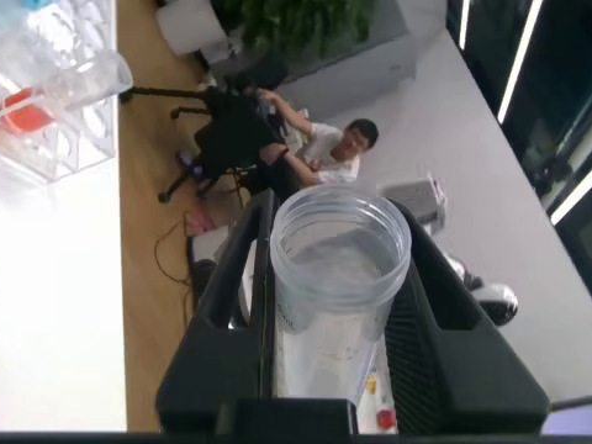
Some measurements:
Input: What is the depth value of point [544, 173]? No need to be exact. Write numbers in words.
Output: four hundred sixty-seven centimetres
Input: If I'm looking through this camera, how far away is point [448, 244]? No need to be exact. Write numbers in words.
Output: three hundred five centimetres
Input: If I'm looking through this camera, how far away is point [265, 36]? No need to be exact. Write numbers in words.
Output: two hundred eighty centimetres
